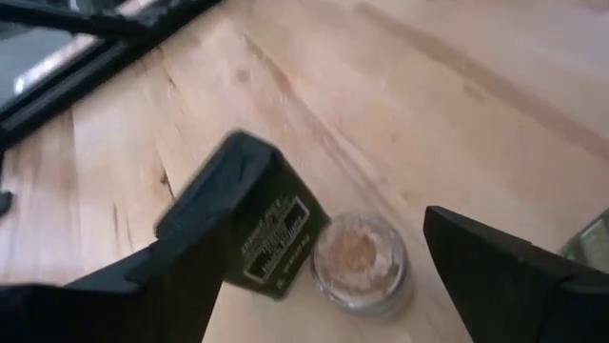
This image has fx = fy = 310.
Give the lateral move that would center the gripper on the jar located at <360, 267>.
1.1 cm to the right
